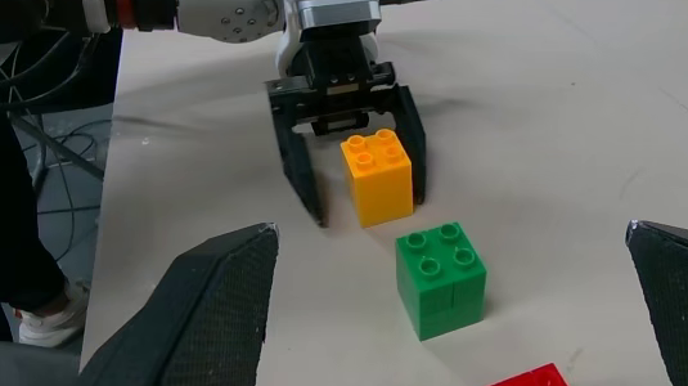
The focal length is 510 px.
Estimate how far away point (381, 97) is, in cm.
31.5
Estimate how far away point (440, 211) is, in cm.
28.0
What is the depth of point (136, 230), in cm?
27.7
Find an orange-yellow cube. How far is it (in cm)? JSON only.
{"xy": [378, 166], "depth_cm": 25.8}
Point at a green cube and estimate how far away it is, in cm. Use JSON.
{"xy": [441, 273], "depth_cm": 20.8}
